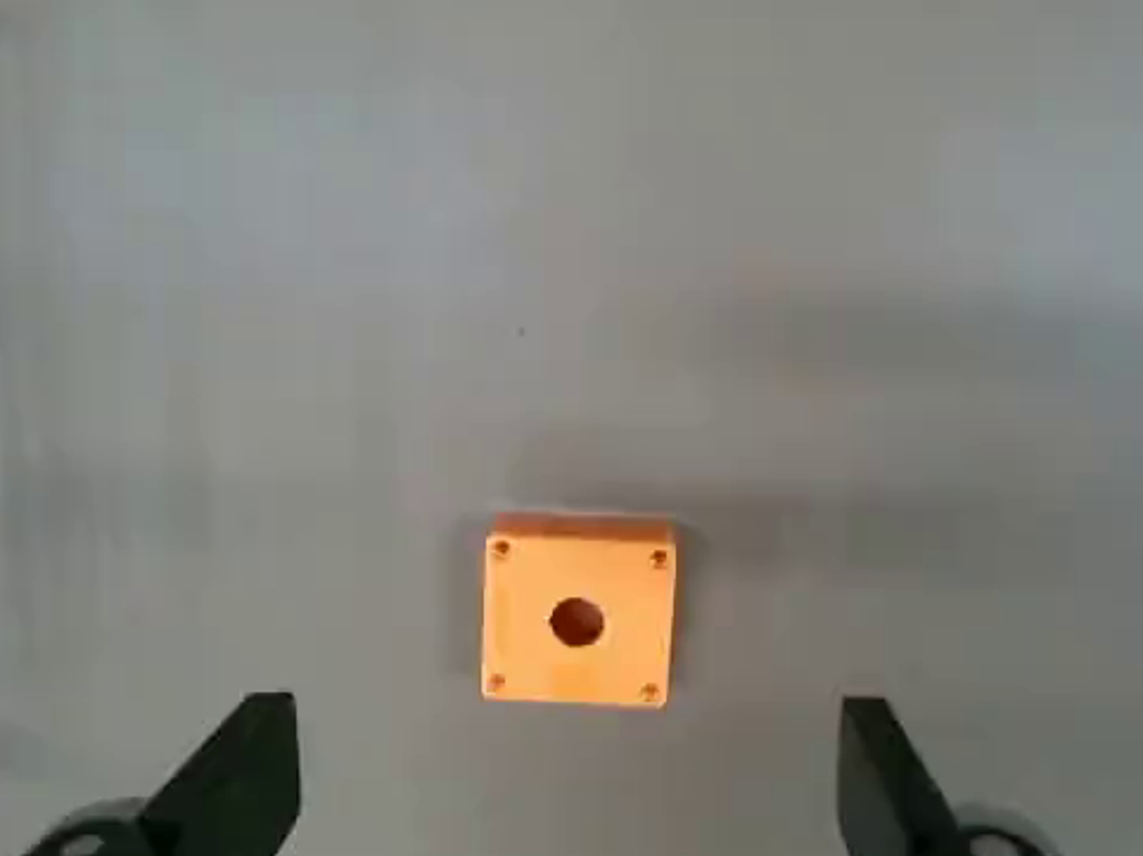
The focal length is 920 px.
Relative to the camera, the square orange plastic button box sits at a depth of 37.2 centimetres.
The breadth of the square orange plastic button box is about 7.6 centimetres.
